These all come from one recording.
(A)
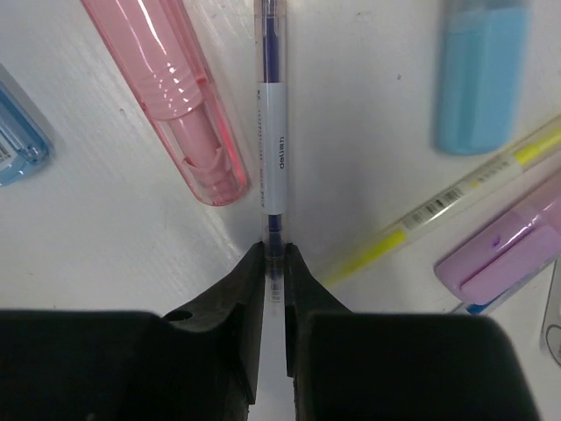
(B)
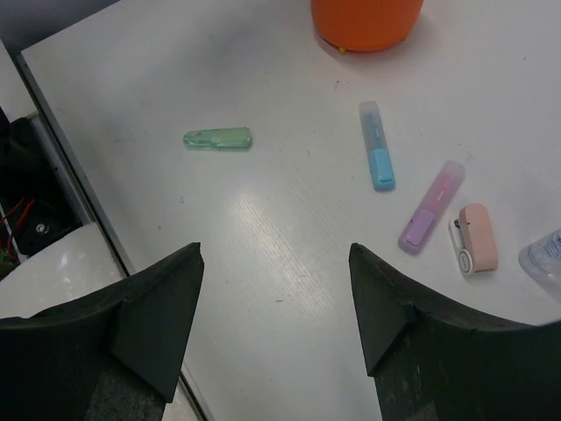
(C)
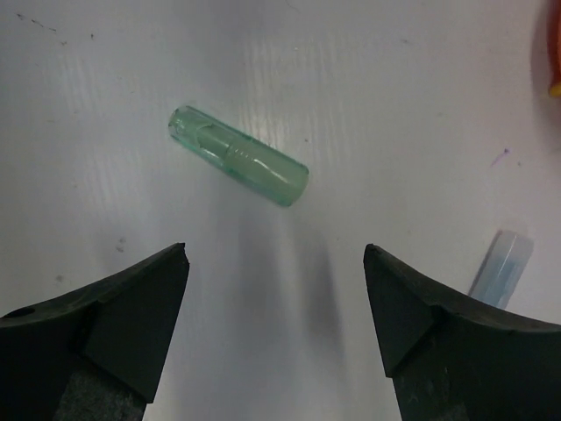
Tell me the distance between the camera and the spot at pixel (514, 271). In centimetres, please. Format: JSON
{"answer_cm": 22.7}
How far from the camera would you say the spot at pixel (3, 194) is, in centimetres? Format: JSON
{"answer_cm": 19.1}
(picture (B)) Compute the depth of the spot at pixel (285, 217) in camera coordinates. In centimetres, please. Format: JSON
{"answer_cm": 38.4}
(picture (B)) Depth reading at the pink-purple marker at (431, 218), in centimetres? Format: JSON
{"answer_cm": 35.5}
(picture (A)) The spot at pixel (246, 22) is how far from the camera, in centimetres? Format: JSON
{"answer_cm": 11.2}
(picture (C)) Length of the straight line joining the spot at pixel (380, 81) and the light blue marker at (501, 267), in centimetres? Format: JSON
{"answer_cm": 14.5}
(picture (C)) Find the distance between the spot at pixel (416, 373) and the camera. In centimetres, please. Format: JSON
{"answer_cm": 8.9}
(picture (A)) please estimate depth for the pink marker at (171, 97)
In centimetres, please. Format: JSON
{"answer_cm": 11.3}
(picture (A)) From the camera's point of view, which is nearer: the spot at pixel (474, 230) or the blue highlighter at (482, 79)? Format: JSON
{"answer": "blue highlighter at (482, 79)"}
